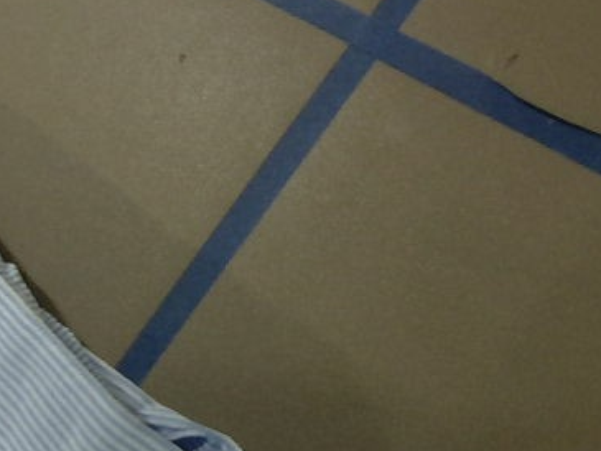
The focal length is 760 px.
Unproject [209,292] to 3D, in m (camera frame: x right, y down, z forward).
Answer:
(-0.026, 0.019, 0.217)

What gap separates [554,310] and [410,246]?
3.9 centimetres

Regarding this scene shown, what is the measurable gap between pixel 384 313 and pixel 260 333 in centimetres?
3.5

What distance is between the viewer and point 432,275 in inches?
7.80

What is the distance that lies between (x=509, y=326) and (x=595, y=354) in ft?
0.07

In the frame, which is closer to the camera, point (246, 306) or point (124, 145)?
point (246, 306)

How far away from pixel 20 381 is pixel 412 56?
0.482 feet

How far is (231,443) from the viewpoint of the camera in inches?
7.78

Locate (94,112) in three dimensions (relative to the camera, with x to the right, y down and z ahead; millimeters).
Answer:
(-68, -37, 251)

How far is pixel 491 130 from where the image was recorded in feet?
0.67

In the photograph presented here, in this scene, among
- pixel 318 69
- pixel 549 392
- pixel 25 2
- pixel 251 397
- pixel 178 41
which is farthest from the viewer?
pixel 25 2

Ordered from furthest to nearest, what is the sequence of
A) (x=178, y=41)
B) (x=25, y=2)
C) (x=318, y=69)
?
(x=25, y=2), (x=178, y=41), (x=318, y=69)

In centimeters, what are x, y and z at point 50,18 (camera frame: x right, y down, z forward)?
(-8.9, -7.4, 27.1)

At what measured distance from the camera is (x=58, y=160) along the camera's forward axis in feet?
0.82

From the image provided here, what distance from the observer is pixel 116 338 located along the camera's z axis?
222 millimetres

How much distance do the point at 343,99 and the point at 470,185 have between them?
4.6 centimetres

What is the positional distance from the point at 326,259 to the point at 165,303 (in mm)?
50

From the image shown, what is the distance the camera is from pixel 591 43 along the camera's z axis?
20.4 cm

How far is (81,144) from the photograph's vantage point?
0.815ft

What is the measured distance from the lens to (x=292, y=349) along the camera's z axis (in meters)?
0.20

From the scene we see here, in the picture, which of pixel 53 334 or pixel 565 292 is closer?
pixel 565 292

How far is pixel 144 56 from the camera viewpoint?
9.90 inches

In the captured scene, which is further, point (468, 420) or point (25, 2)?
point (25, 2)
